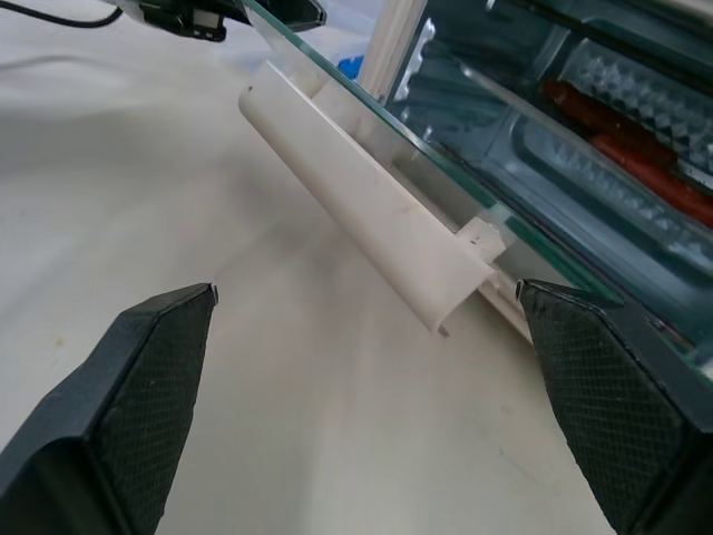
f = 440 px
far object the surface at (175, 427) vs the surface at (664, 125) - the surface at (664, 125)
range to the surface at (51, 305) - 0.184 metres
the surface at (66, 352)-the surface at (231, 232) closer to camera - the surface at (66, 352)
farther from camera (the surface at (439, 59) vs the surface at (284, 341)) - the surface at (439, 59)
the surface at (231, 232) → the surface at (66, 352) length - 0.104 metres
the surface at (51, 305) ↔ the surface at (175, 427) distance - 0.144 metres
